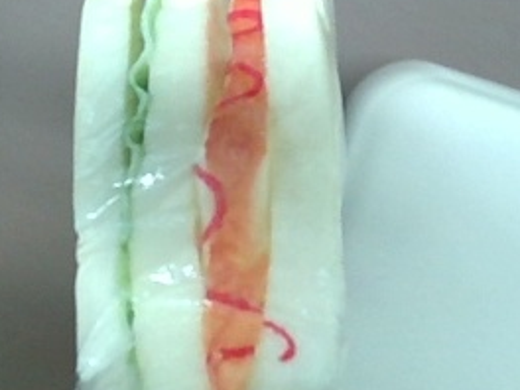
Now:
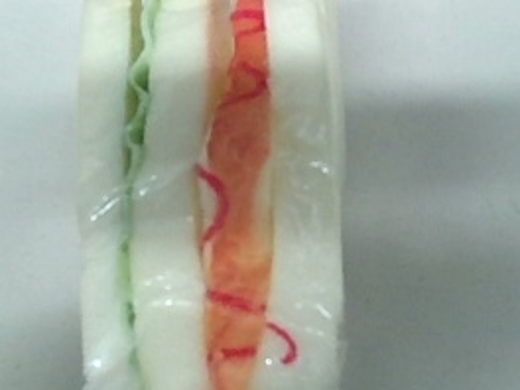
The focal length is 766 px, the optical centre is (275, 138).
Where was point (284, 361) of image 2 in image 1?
moved
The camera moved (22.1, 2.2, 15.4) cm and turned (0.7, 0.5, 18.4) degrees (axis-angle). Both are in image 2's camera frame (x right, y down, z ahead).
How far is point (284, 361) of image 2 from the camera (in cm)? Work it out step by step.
Same point in image 1: it moved, so can't triangulate
Depth ~ 9.9 cm
